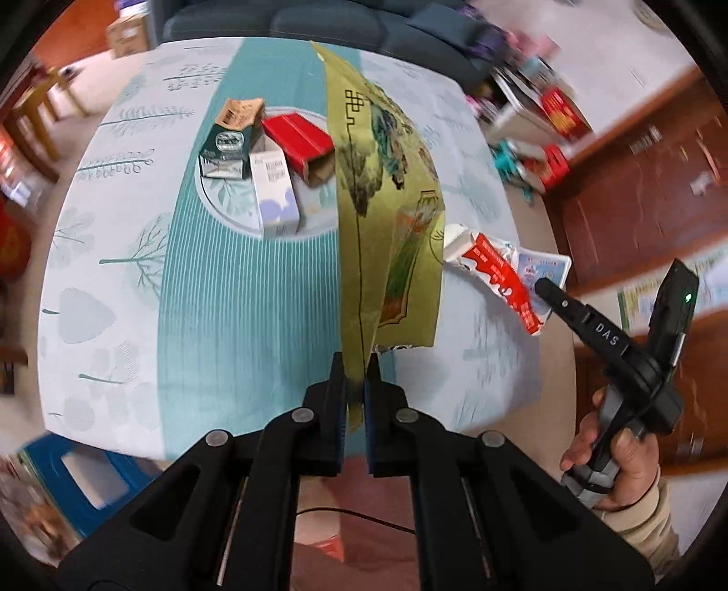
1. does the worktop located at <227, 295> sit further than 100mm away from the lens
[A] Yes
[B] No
[A]
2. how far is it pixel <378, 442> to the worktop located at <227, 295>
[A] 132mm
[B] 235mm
[B]
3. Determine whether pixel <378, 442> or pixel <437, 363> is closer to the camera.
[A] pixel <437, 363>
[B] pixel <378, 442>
[B]
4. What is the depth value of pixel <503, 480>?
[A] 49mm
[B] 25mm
[A]
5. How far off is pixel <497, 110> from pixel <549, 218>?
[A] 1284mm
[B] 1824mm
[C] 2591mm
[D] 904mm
[D]
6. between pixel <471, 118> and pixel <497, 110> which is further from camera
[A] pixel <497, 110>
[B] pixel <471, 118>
[A]
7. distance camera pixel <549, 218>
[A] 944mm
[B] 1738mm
[B]
